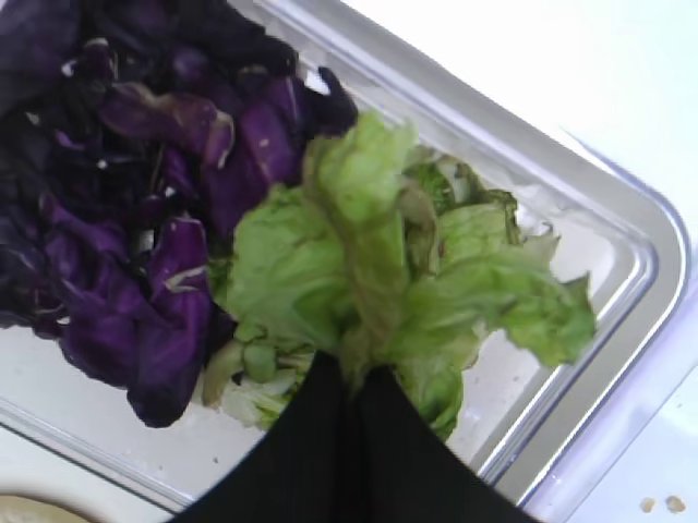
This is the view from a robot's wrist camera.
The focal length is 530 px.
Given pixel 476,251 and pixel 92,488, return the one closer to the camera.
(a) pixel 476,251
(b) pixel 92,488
(a)
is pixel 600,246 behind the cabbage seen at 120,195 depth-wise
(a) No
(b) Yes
(b)
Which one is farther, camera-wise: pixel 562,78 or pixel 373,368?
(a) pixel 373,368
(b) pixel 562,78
(b)
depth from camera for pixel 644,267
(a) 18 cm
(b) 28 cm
(a)
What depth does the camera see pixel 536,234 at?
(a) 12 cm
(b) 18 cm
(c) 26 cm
(b)
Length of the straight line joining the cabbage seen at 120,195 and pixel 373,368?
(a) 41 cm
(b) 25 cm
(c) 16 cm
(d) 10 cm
(d)
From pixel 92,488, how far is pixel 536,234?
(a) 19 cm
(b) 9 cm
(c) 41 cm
(a)
